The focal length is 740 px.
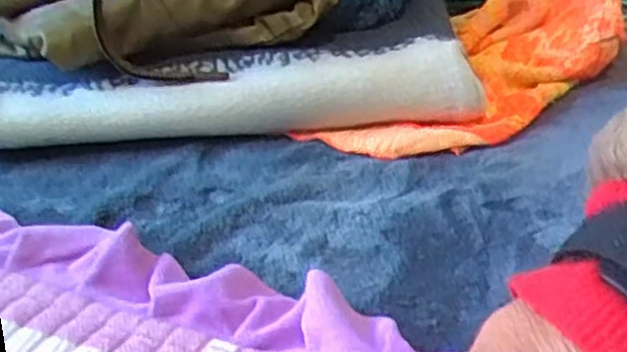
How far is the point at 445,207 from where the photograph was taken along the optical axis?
0.45 metres

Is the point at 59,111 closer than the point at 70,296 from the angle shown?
No

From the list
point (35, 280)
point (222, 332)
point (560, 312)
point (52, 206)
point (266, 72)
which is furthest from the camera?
point (266, 72)

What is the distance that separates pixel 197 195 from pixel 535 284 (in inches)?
11.39

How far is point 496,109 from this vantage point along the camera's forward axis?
537 millimetres

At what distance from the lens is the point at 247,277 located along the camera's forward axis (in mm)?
375

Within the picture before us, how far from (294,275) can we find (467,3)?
0.50m

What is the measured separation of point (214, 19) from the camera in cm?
54.8

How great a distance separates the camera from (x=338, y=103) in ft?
1.70

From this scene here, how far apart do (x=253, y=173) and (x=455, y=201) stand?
0.440 feet

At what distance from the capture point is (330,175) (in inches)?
19.03

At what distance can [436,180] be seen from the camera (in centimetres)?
47.4

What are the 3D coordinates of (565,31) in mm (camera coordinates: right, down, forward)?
(206, -118, 604)

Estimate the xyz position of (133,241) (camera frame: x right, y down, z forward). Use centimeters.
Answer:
(-9.7, 3.6, 39.7)

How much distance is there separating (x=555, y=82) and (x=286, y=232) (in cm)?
27.0

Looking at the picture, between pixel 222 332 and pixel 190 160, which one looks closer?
pixel 222 332

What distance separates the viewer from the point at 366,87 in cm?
51.4

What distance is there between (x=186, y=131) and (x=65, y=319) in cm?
19.0

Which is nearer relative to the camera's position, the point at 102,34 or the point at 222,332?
the point at 222,332

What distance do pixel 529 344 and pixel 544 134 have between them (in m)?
0.34

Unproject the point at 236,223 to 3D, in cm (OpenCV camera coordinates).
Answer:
(-4.6, 2.9, 44.3)

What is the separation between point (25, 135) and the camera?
51.1 cm

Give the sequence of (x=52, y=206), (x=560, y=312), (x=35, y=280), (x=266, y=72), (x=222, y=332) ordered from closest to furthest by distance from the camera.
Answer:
(x=560, y=312) → (x=222, y=332) → (x=35, y=280) → (x=52, y=206) → (x=266, y=72)
